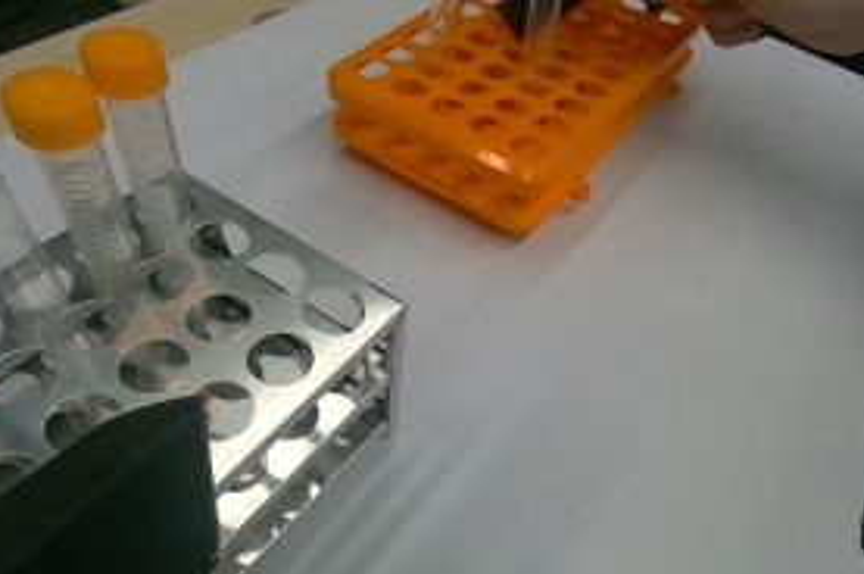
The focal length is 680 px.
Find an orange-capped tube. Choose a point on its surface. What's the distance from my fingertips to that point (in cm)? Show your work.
Where the fingertips would meet: at (535, 419), depth ~ 11.4 cm
Orange-capped tube: at (48, 95), depth ~ 16.5 cm
Ahead = object depth - fingertip depth = 16.5 - 11.4 = 5.1 cm
Right of the fingertips ~ -11.5 cm
Down from the fingertips ~ -7.6 cm
Straight-line distance = sqrt(ahead**2 + right**2 + down**2) = sqrt(5.1**2 + (-11.5)**2 + (-7.6)**2) = 14.7 cm
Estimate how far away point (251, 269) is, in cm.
21.3
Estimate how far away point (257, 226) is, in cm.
22.3
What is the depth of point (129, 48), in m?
0.181
